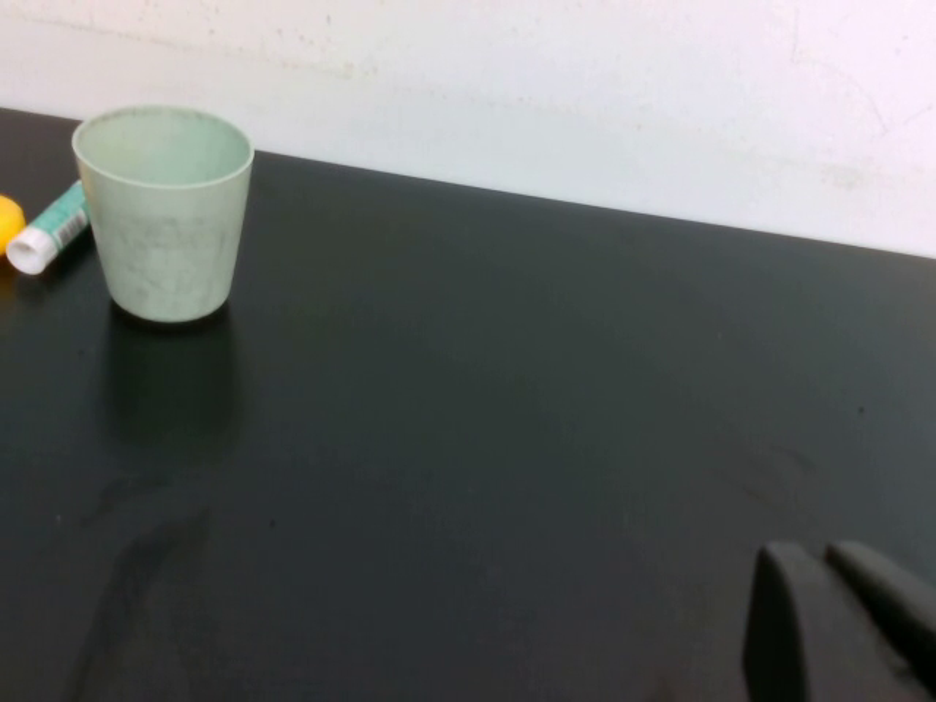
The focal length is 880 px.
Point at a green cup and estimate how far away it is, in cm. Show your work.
Location: (164, 171)
Edge pixels: (153, 106), (202, 317)
Span in the image = √((202 - 153)² + (317 - 106)²) = 217 px
Physical span ≈ 10.9 cm
Depth = focal length · physical span / span in the image = 880 · 10.9 / 217 = 44.2 cm
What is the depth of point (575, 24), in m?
0.575
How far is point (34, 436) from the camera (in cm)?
38.5
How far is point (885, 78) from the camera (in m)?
0.597
